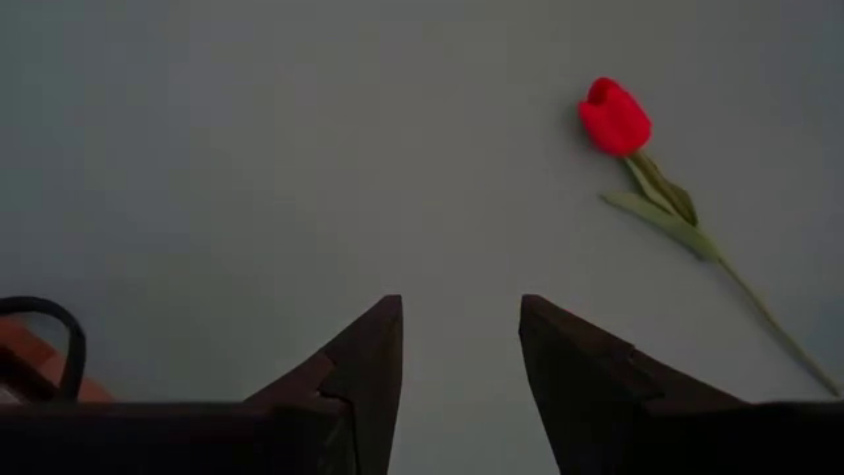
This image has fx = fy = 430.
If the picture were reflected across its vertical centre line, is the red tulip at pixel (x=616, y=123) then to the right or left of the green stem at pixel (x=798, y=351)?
right

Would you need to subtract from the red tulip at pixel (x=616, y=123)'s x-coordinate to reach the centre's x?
yes

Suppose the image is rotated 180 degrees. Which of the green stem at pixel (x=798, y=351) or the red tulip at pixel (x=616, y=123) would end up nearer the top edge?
the green stem

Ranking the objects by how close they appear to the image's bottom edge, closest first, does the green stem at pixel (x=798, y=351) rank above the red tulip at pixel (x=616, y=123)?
yes

